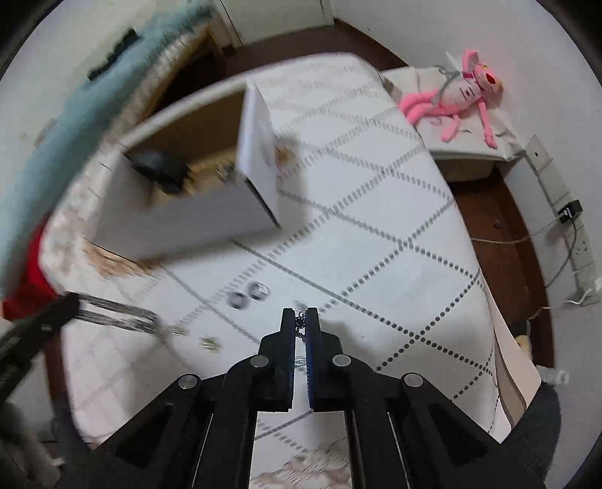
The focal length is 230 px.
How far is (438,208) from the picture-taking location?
0.531 ft

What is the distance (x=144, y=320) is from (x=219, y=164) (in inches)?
7.26

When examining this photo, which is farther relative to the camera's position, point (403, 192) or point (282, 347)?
point (403, 192)

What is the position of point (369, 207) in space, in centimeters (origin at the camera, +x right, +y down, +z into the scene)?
(5.7, -3.8, 17.7)

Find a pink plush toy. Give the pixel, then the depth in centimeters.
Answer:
(455, 98), 42.2 centimeters

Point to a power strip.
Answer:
(579,241)

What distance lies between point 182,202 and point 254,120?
82mm

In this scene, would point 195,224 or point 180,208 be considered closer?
point 180,208

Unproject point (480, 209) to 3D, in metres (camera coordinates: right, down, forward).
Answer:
(0.564, -0.143, 0.547)

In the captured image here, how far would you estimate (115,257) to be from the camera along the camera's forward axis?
23.7cm

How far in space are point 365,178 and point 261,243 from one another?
4.10 inches

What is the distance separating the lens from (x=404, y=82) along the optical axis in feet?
1.739

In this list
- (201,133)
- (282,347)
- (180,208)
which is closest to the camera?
(282,347)

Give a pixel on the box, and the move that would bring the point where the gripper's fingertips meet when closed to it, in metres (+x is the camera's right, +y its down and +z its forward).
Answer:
(196,222), offset (-0.076, -0.061, 0.029)

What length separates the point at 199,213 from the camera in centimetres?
14.7

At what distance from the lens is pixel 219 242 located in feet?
0.643

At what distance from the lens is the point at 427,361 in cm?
13.1

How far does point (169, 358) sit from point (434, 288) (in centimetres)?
23.1

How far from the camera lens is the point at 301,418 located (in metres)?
0.139

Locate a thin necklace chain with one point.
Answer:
(300,324)

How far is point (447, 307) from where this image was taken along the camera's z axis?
138 mm
